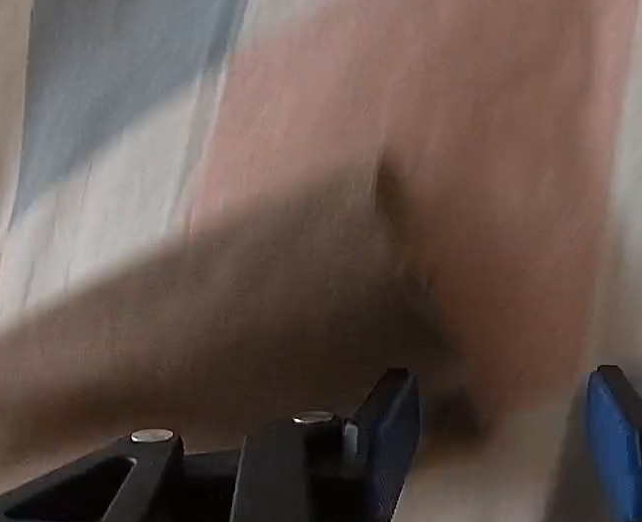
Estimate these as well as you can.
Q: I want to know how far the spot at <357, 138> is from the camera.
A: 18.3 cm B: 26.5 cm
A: A
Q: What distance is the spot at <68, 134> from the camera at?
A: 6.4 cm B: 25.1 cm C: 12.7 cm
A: B
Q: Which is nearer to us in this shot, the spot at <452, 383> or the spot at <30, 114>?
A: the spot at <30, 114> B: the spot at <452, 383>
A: B
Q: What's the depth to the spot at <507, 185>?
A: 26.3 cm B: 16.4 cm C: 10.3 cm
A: B
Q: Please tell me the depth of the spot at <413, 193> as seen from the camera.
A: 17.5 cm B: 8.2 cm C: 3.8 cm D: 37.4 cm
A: A
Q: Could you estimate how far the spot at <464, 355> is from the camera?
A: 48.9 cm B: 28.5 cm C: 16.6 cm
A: C
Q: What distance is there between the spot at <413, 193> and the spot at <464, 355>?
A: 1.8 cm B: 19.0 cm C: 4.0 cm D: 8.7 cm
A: C
